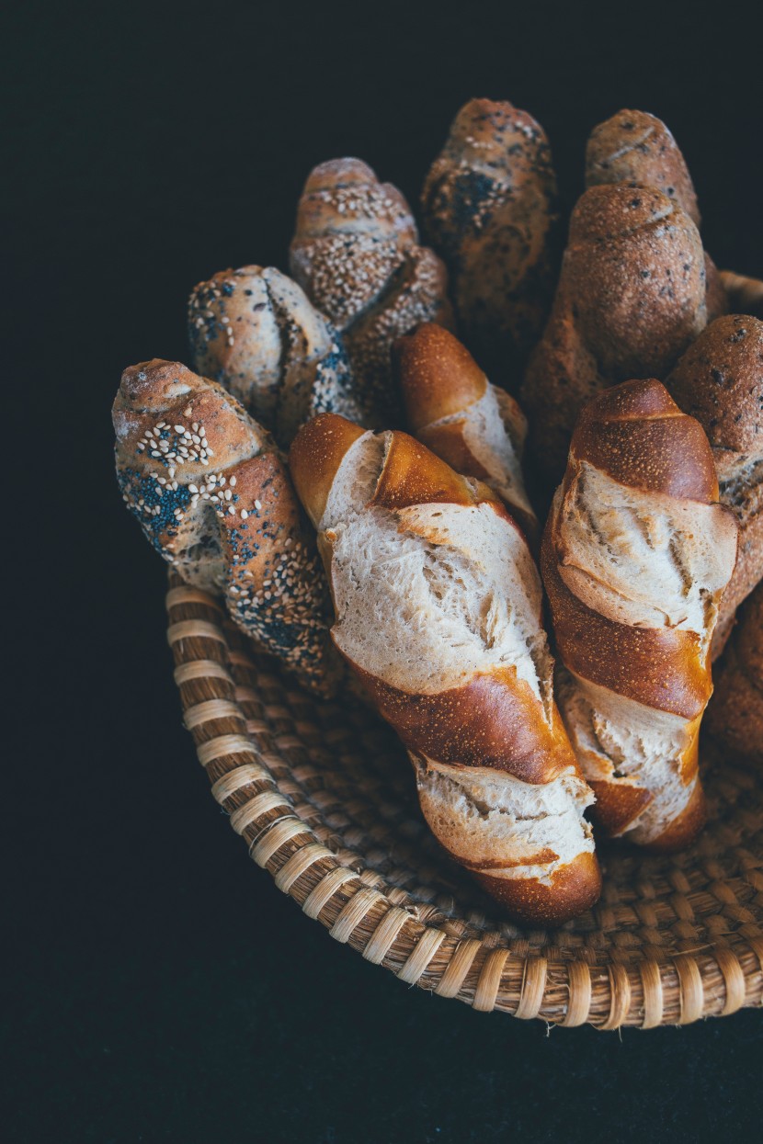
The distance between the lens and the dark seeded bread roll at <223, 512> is 44.6 cm.
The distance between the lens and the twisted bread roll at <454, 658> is 41.8 cm.
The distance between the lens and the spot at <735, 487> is 44.7 cm.
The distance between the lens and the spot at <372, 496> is 43.6 cm.
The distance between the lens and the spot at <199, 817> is 53.1 cm.
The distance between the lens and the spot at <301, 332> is 47.0 cm.
